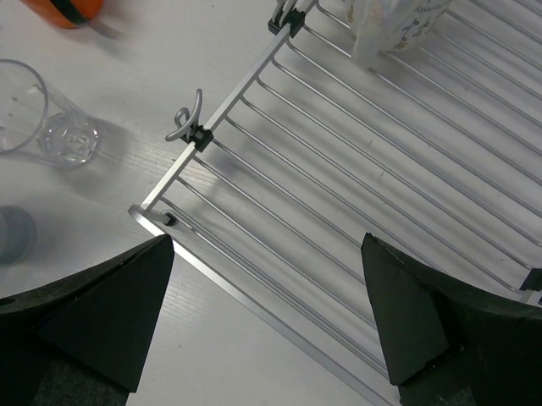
Input: Could you tell me how far to the left or right the dish rack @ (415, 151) is from the fingers? (Unit: millimetres) A rough figure will do.
Output: 147 millimeters right
Input: Could you tell me how far to the left or right the orange mug is from the fingers? (Unit: millimetres) A rough figure will do.
Output: 201 millimeters left
Input: Project the fingertip-to-dish rack vector onto the approach axis: how long is it? (Unit: millimetres) A rough figure will do.
Output: 181 millimeters
Input: What's the forward offset of the orange mug from the fingertips along the tool axis? (Unit: millimetres) A rough figure will do.
Output: 255 millimeters
